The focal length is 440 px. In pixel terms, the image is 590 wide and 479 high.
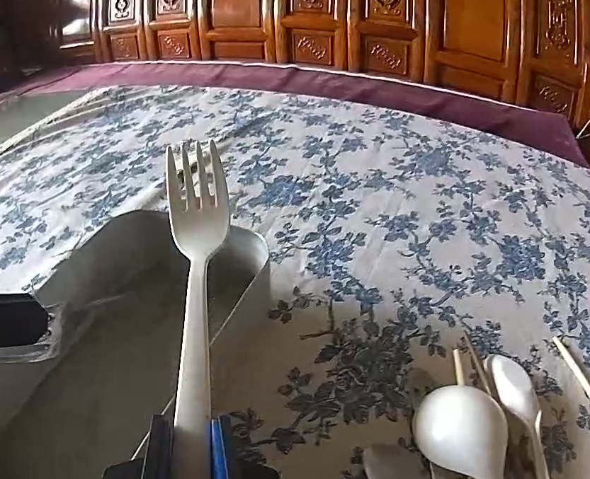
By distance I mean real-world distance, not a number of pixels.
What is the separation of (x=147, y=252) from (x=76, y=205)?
0.159 meters

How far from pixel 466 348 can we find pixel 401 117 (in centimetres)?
40.4

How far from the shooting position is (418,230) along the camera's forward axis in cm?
38.0

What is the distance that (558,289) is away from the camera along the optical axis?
1.080 ft

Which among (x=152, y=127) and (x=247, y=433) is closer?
(x=247, y=433)

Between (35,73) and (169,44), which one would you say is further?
(35,73)

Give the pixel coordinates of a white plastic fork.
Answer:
(195, 299)

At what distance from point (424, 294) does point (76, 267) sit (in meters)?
0.247

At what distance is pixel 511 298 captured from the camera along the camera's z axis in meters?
0.317

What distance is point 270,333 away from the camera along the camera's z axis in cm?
28.1

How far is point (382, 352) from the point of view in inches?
10.71

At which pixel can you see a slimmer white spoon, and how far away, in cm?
(520, 393), 22.7 cm

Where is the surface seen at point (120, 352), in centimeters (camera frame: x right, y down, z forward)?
(-11.4, 7.3, 26.3)

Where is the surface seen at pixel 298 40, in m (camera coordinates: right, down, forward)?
(0.040, -0.607, 1.239)

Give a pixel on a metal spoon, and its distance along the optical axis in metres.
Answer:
(393, 472), 0.206 metres

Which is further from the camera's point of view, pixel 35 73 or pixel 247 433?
pixel 35 73

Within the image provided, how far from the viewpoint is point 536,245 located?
37.5 cm

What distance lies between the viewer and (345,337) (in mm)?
281

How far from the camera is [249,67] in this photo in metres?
1.215

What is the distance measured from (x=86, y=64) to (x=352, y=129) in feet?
4.688

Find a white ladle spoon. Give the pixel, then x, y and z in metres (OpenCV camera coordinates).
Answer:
[469, 446], at (0.095, 0.098, 0.194)
